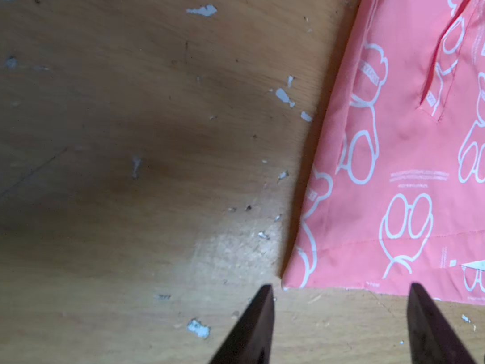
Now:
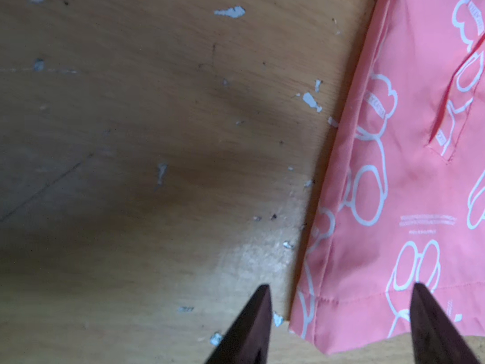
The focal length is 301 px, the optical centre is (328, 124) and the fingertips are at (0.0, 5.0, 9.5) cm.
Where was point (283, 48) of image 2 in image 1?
[256, 45]
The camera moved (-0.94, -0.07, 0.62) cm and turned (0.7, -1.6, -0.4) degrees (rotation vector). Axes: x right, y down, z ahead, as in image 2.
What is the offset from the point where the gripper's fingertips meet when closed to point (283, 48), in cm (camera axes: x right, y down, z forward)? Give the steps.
Match in image 1: (256, 45)
Lens distortion: small
Without the rotation = (256, 45) rotated by (-0.7, 1.6, 0.4) degrees = (266, 49)
Shift in x = 266 − 283 = -17 px
Pixels from centre = 266 − 328 = -62 px
Depth = (focal length × move right − pixels from centre × move ahead) ÷ shift = (301 × (-0.94) − (-62) × 0.62) ÷ (-17) = (-282.94 − (-38.44)) ÷ (-17) = -244.5 ÷ (-17) = 14.4 cm
Right of the camera ≈ -2.1 cm
Down from the camera ≈ -3.4 cm
From the fingertips = (right, down, depth) − fingertips = (-2.1, -3.4, 14.4) − (0.0, 5.0, 9.5) = (-2.1, -8.4, 4.9) cm
Between the fingers? no
